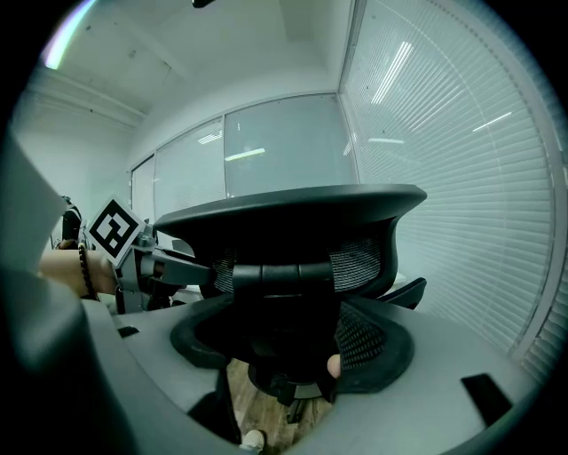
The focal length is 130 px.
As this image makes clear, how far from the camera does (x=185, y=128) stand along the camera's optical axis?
1.287 metres

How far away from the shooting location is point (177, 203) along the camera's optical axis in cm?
135.6

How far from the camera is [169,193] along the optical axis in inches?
54.03

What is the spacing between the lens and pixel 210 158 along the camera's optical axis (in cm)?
125.3

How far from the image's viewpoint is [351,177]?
1087 mm

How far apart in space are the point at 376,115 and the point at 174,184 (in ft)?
6.898

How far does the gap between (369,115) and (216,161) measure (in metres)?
1.431

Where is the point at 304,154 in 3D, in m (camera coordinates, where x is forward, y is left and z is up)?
(1.129, -0.177, 0.661)

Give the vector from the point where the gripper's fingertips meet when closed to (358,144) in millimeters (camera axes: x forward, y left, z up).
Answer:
(833, -625, 743)

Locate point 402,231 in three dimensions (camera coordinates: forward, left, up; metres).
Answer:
(0.582, -0.626, -0.026)

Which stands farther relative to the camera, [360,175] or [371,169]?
[360,175]

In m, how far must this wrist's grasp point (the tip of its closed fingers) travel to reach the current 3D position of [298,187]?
1.128

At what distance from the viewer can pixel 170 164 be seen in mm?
1350

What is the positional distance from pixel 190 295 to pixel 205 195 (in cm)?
100.4

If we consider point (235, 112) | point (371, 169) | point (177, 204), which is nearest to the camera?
point (371, 169)

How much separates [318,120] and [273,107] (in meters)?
0.497

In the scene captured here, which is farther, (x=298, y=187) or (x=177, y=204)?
(x=177, y=204)

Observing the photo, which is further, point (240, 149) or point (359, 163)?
point (240, 149)

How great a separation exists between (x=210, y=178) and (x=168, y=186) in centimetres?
73.9

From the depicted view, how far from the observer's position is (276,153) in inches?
45.73

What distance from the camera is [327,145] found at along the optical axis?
1096 mm

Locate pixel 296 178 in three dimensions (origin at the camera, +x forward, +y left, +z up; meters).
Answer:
(1.152, -0.102, 0.432)

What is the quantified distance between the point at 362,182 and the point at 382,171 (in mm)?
319

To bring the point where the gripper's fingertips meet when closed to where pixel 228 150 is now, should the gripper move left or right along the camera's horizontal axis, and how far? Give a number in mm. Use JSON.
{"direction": "left", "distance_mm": 583}

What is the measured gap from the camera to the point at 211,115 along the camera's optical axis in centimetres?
122.3

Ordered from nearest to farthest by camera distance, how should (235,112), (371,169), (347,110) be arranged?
(371,169), (347,110), (235,112)
